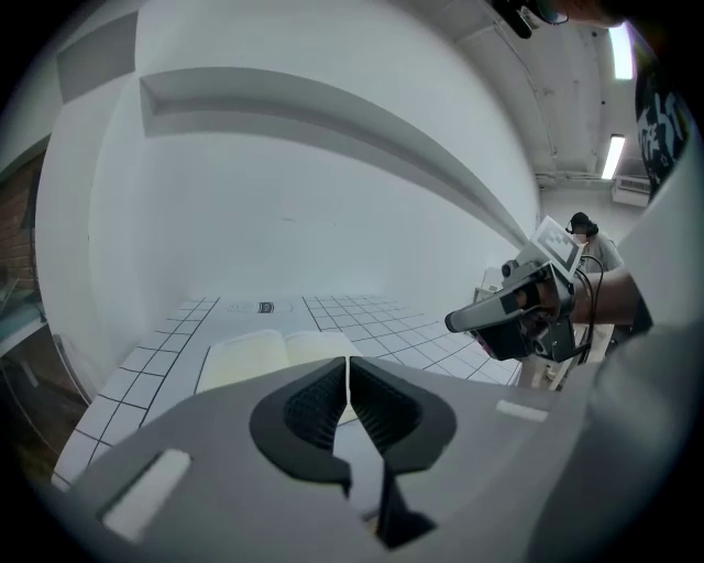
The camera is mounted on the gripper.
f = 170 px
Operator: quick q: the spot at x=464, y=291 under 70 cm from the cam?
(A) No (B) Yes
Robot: A
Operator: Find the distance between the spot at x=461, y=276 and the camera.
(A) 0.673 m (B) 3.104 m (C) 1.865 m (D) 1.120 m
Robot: D
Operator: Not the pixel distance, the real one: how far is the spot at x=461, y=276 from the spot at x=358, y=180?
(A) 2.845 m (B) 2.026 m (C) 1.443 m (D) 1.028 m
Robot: D
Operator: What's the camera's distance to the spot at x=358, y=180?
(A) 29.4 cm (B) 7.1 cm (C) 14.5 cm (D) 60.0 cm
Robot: D
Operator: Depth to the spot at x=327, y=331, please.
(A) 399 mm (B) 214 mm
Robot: A
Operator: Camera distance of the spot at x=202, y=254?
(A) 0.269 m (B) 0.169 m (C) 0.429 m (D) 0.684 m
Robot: C
